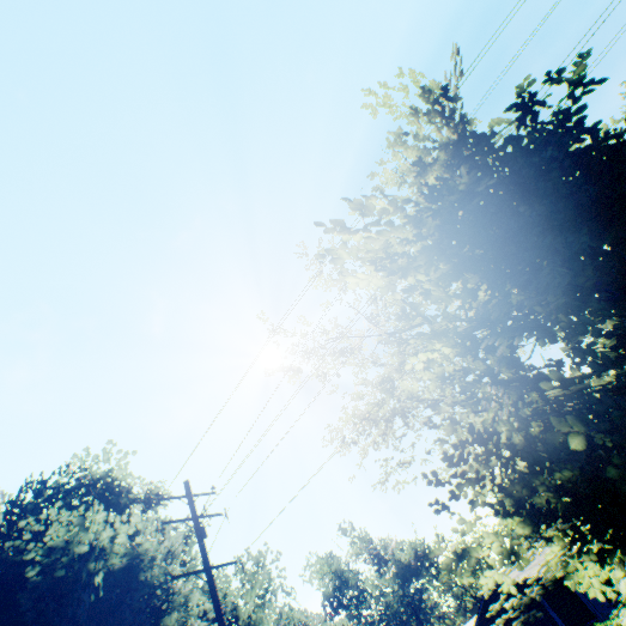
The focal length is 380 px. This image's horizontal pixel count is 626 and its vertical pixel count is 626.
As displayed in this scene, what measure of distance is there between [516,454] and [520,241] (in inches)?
62.4

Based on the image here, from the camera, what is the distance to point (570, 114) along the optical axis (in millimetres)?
2798

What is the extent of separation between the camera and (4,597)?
16377mm

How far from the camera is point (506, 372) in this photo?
3046 millimetres

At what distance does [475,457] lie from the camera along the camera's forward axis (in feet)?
11.0

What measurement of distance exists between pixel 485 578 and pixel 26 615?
2209cm

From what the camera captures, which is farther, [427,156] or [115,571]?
[115,571]

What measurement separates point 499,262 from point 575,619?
3610 cm

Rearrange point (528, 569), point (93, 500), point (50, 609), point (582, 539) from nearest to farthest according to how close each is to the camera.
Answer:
point (582, 539)
point (50, 609)
point (528, 569)
point (93, 500)

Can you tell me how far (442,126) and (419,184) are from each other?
25.1 inches

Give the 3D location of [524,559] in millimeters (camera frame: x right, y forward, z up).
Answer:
(1500, 2545, -1740)

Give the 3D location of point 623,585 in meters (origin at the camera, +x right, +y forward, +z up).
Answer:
(2.01, 2.30, -1.77)

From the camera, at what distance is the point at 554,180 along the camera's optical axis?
9.02ft

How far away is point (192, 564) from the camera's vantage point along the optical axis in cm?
2061

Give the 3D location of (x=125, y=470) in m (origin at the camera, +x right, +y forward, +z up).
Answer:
(-14.75, 30.27, -12.55)

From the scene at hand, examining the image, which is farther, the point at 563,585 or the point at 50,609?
the point at 563,585

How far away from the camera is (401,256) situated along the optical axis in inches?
103

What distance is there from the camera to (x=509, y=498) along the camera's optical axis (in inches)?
118

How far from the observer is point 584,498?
2.70 m

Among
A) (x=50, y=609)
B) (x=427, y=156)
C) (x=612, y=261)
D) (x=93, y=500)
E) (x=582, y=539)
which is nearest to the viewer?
(x=582, y=539)

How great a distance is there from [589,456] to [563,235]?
163cm

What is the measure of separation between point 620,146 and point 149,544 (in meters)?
23.5

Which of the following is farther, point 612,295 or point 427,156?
point 427,156
